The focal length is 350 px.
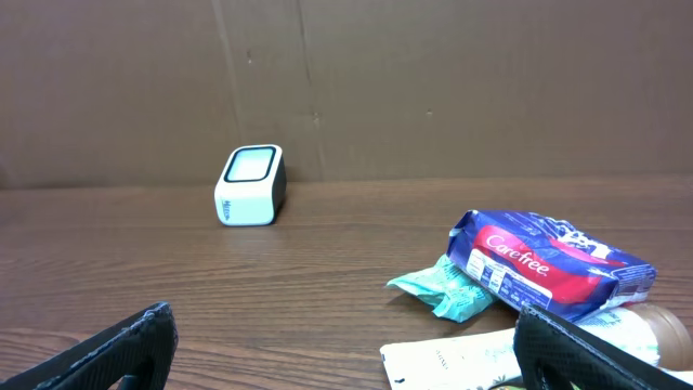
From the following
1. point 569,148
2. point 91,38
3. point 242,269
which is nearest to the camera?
point 242,269

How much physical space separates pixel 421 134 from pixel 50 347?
0.558 metres

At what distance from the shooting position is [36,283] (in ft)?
1.484

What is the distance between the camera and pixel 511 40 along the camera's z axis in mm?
520

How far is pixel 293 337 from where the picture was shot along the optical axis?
33.1cm

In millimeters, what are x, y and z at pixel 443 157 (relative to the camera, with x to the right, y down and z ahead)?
(174, -62, 611)

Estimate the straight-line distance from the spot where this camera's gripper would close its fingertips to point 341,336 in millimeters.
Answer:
252

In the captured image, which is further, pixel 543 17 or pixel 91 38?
pixel 91 38

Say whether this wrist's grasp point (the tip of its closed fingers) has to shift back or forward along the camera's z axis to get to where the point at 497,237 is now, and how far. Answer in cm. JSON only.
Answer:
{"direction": "forward", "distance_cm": 20.3}

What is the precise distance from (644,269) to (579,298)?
0.063 metres

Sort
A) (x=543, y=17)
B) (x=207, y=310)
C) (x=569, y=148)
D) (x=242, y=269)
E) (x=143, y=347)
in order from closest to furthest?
(x=143, y=347)
(x=207, y=310)
(x=242, y=269)
(x=543, y=17)
(x=569, y=148)

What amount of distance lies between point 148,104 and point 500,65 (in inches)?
24.75

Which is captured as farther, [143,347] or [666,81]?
[666,81]

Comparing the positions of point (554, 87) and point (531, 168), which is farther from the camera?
point (531, 168)

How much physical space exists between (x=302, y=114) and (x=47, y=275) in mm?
439

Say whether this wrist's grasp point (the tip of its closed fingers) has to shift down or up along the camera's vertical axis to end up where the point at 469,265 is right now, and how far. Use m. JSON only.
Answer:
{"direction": "down", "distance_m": 0.031}

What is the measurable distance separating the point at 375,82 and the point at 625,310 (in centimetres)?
44.6

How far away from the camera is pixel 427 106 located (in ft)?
1.903

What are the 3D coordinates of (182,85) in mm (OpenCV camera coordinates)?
(-295, -199, 640)

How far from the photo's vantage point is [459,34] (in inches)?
20.78

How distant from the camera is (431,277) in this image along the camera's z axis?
346 mm

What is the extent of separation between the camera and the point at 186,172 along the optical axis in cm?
71.6

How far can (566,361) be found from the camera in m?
0.073

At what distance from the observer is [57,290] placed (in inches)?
17.05

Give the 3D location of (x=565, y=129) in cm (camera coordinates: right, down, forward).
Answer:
(35.6, -10.2, 55.8)

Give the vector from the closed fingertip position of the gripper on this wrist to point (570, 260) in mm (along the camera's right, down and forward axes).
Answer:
(170, 15, 166)

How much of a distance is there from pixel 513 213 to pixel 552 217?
194 millimetres
